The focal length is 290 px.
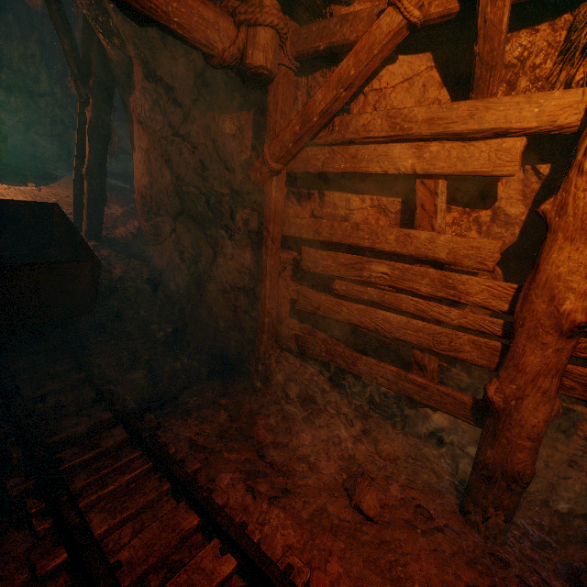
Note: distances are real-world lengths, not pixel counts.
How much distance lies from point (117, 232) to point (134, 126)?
9.49 feet

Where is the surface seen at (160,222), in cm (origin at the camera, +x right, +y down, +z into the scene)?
(-261, -140, 578)

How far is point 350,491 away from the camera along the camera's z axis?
2.56 m

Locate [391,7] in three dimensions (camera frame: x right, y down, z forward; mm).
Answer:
(699, -2044, 2100)

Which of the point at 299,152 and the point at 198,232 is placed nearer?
the point at 299,152

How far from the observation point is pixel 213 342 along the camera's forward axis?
4.62 m

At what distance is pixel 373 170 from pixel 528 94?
113 cm

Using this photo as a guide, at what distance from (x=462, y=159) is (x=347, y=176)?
1.20m

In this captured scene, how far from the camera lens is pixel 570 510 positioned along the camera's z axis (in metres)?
2.77

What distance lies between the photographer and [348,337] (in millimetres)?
3635

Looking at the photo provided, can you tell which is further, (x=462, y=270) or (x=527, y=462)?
(x=462, y=270)

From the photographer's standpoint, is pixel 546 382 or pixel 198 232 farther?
pixel 198 232

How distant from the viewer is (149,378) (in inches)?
157

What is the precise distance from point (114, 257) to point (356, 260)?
5.57 metres

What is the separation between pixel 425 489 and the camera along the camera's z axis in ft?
9.09

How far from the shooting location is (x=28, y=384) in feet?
10.8

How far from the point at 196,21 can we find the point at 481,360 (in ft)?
11.6

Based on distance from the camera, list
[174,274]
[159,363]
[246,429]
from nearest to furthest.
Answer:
[246,429]
[159,363]
[174,274]

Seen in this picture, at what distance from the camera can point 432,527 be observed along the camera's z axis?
2.32m

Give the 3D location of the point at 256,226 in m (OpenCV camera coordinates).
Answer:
(-0.46, -0.83, 3.63)

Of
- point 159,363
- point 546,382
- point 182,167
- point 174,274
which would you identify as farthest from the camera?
point 174,274

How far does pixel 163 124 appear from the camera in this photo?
15.3ft

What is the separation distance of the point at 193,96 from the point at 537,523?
6293 millimetres
